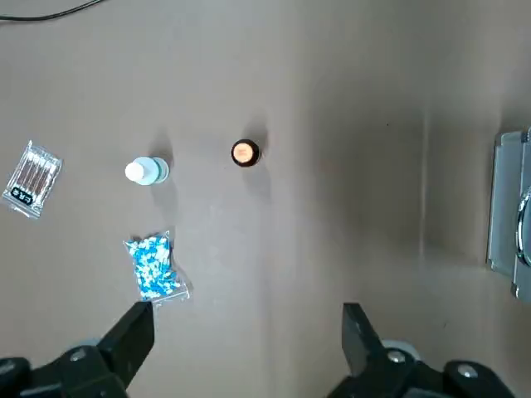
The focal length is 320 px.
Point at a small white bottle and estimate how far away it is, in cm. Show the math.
Position in the image: (146, 170)
Endpoints: (147, 157), (147, 185)
Apparent size = 185 - 157 = 28 px
True size: about 4.6 cm
Depth = focal length * true size / apparent size = 320 * 4.6 / 28 = 52.6 cm
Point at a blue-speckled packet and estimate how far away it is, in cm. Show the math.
Position in the image: (159, 281)
Endpoints: (147, 237), (166, 299)
Apparent size = sqrt((166 - 147)^2 + (299 - 237)^2) = 65 px
True size: about 12.5 cm
Depth = focal length * true size / apparent size = 320 * 12.5 / 65 = 61.5 cm
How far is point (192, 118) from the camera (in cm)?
57.4
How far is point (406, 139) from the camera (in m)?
0.570
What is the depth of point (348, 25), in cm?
54.8
